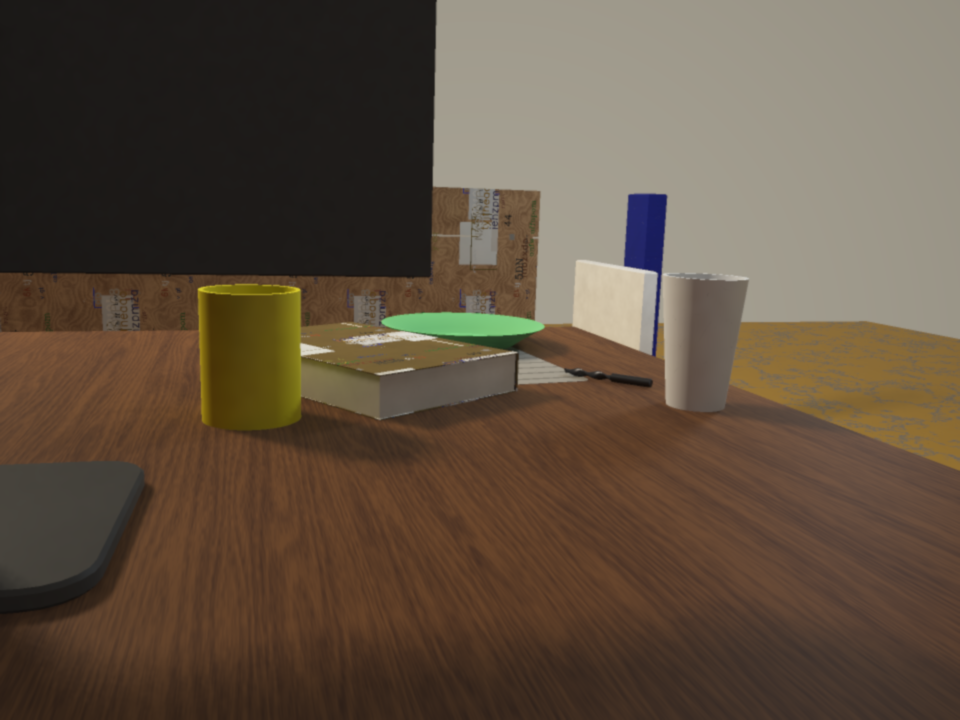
Input: So is the book at (x=398, y=370) further from the camera than 49cm, would you say?
1: No 2: Yes
Output: 2
Input: How far off is the plate at (x=467, y=327) from whoever took this picture?
1: 190.9cm 2: 58.8cm 3: 105.9cm
Output: 3
Input: How much distance separates the camera from the cup at (x=700, y=337)?
1: 32.4cm 2: 67.2cm
Output: 2
Input: Is the point at (x=327, y=107) at less than 60cm from the camera?
1: No 2: Yes
Output: 2
Input: Tell me which of the point at (x=1, y=613) and the point at (x=218, y=257) is more distant from the lens.
1: the point at (x=218, y=257) 2: the point at (x=1, y=613)
Output: 1
Input: Please tell me whether the point at (x=341, y=333) or the point at (x=259, y=127) is farther from the camera.
1: the point at (x=341, y=333) 2: the point at (x=259, y=127)
Output: 1
Input: How far is the point at (x=247, y=96) from me, looking through this camera?
1: 38.1cm 2: 78.4cm
Output: 1
